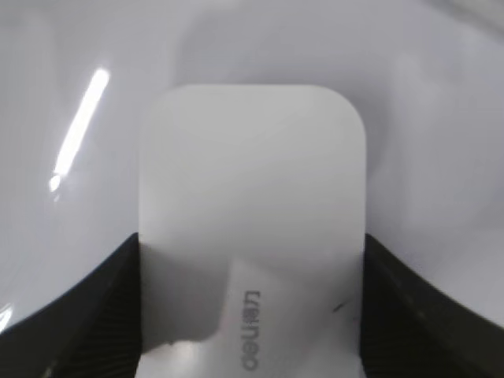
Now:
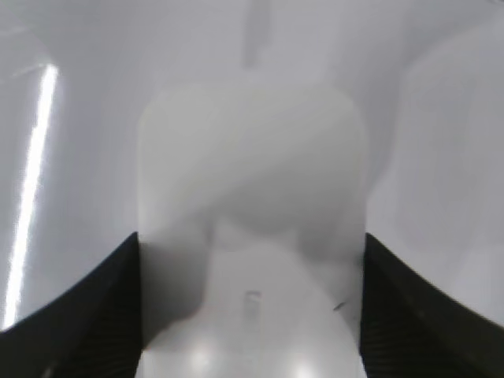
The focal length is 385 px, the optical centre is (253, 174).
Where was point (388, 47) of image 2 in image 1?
out of view
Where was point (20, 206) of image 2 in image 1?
out of view
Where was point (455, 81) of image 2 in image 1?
out of view
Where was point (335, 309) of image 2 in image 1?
moved
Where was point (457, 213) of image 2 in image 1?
out of view
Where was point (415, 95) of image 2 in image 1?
out of view
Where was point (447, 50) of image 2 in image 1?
out of view
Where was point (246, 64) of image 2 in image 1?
out of view
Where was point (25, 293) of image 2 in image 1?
out of view
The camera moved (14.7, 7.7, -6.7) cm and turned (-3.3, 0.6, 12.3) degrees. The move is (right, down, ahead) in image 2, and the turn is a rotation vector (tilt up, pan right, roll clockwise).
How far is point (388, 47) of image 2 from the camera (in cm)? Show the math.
Same point in image 1: out of view, so can't triangulate
Depth by eye ~ 19.0 cm
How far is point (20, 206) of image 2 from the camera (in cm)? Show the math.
Same point in image 1: out of view, so can't triangulate
Depth by eye ~ 23.1 cm
